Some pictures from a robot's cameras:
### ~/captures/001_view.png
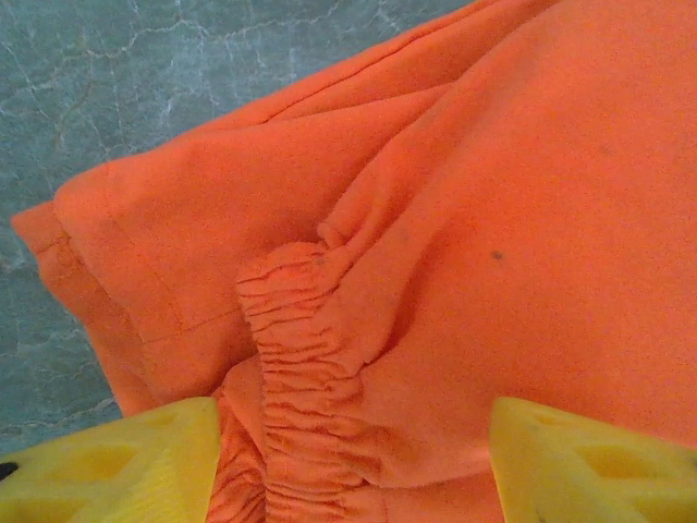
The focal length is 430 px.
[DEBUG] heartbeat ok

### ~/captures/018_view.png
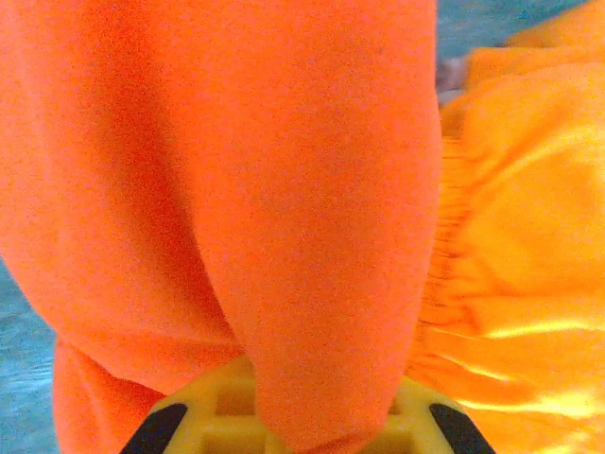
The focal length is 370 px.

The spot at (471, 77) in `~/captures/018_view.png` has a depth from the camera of 239 mm.
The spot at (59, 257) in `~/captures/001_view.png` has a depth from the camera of 147 mm.
